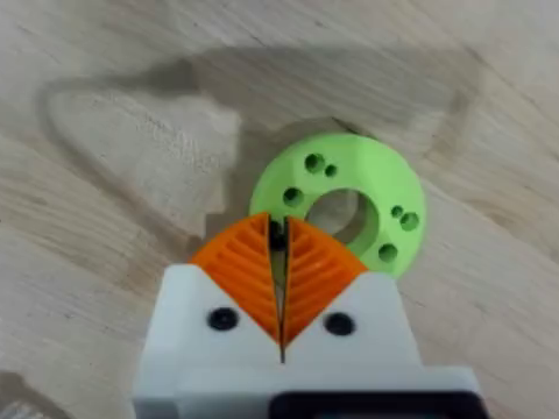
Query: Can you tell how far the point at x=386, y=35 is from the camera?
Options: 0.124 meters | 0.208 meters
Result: 0.208 meters
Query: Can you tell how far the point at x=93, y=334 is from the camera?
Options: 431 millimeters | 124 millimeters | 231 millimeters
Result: 231 millimeters
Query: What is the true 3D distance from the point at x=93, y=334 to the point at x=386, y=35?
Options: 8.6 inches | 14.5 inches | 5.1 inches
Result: 8.6 inches
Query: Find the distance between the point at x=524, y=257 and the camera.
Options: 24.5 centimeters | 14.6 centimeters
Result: 24.5 centimeters
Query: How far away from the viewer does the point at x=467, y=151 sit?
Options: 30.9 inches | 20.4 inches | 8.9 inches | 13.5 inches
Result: 8.9 inches
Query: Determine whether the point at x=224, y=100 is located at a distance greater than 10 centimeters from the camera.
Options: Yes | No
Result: Yes
